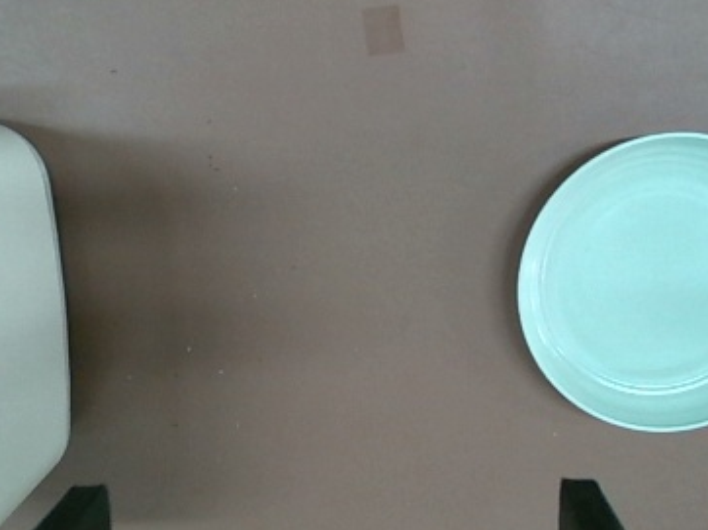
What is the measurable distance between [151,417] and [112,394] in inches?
1.24

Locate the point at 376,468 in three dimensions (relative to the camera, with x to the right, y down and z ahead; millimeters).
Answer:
(16, 142, 542)

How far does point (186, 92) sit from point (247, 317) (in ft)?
0.508

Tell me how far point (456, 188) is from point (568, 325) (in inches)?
4.62

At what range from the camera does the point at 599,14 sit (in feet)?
1.524

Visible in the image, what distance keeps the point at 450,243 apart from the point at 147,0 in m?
0.250

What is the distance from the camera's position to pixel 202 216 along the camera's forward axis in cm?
50.7

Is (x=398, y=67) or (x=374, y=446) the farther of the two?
(x=374, y=446)

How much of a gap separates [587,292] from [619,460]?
127mm

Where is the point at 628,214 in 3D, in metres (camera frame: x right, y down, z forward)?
(0.179, -0.033, 0.484)

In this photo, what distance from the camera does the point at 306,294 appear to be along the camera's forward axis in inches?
20.31

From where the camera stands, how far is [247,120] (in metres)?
0.491

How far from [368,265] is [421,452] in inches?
5.48

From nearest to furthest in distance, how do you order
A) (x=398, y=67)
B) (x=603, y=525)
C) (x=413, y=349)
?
(x=603, y=525) < (x=398, y=67) < (x=413, y=349)

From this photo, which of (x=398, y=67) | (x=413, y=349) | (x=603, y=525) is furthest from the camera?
(x=413, y=349)

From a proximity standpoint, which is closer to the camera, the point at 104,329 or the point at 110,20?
the point at 110,20

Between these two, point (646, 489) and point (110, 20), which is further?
point (646, 489)

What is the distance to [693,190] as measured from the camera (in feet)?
1.567

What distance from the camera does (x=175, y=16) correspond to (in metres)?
0.479

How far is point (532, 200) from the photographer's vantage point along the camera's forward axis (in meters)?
0.494

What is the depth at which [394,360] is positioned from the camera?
1.717 feet

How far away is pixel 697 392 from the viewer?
0.504m

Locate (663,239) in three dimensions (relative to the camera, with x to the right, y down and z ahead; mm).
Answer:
(203, -17, 488)
